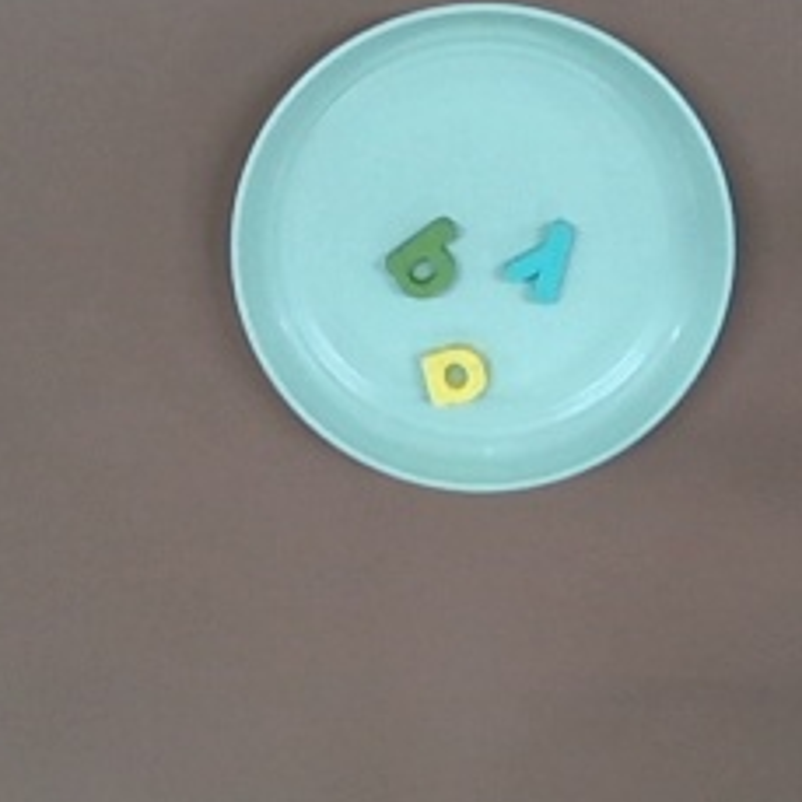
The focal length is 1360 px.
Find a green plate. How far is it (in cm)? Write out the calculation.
Pixel: (369, 106)
Opposite edges: (229, 248), (737, 248)
Apparent size = 737 - 229 = 508 px
Actual size: about 20.0 cm
Distance = focal length * actual size / apparent size = 1360 * 20.0 / 508 = 53.5 cm
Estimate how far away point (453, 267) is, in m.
0.557
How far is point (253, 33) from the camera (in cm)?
53.3
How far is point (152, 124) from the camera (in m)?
0.545
